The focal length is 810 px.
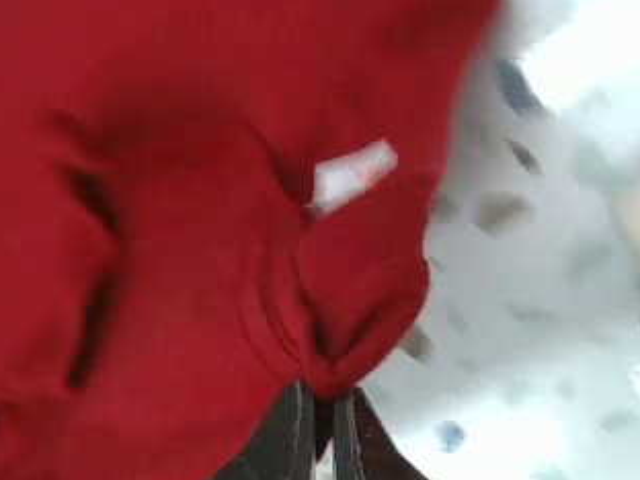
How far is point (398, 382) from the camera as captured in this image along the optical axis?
320 mm

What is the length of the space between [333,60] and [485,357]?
12.5cm

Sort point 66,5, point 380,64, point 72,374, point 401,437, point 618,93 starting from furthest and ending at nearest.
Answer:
point 72,374
point 66,5
point 401,437
point 380,64
point 618,93

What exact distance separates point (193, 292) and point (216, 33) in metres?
0.104

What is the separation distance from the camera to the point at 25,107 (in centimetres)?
37.2

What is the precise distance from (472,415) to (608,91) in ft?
0.425

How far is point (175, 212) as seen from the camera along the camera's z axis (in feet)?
1.135

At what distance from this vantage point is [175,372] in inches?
13.55

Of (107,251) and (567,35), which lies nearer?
(567,35)

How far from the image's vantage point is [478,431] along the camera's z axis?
310 mm

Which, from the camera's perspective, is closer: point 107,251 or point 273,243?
point 273,243

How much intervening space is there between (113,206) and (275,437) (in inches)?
10.57

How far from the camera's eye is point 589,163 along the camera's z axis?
0.277 m

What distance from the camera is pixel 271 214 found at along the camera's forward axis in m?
0.319

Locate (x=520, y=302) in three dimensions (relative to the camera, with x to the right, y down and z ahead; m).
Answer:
(0.074, 0.023, 0.295)

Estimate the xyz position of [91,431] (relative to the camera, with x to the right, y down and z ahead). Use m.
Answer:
(-0.108, 0.091, 0.377)

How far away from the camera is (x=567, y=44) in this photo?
0.901ft

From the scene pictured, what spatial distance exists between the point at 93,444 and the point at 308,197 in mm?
165

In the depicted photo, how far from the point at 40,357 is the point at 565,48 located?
27.2 cm

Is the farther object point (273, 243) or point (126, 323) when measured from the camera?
point (126, 323)

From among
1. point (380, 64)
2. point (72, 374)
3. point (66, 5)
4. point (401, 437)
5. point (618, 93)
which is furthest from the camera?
point (72, 374)

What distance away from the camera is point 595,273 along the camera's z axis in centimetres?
28.2

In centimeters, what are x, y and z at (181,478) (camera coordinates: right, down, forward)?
(-6.0, 10.3, 34.3)
